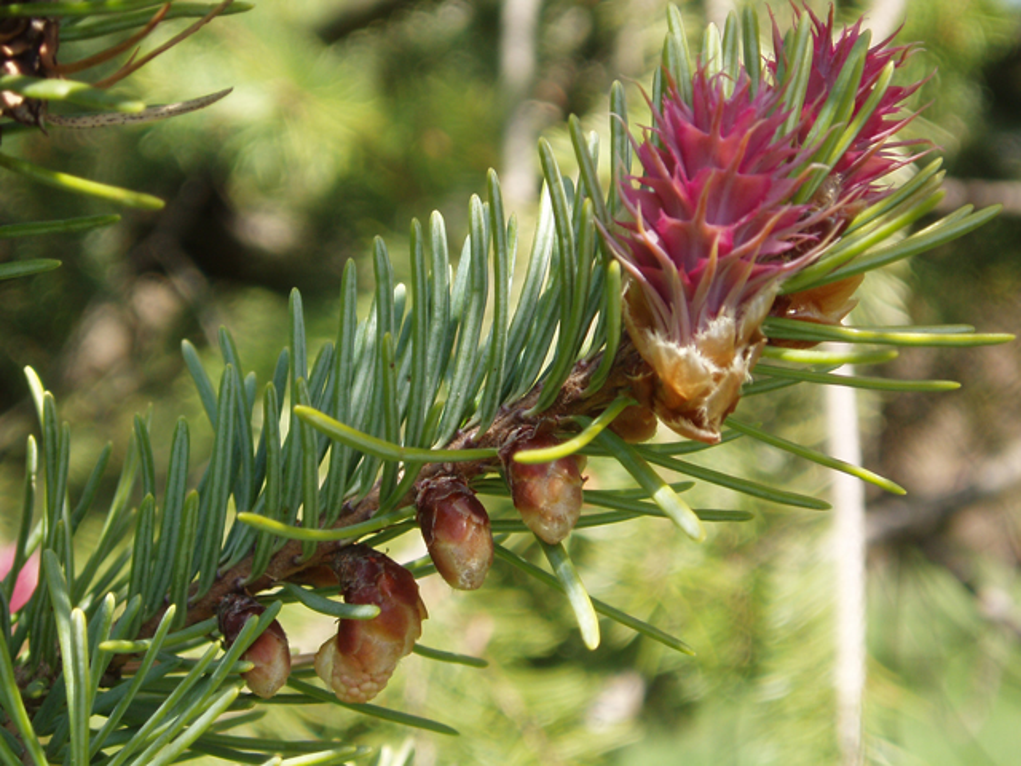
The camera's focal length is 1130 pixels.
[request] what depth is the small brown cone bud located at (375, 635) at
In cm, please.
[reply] About 8 centimeters
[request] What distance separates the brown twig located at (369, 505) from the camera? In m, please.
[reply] About 0.09 meters
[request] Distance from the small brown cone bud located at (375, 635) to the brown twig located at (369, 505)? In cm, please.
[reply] About 1 centimeter
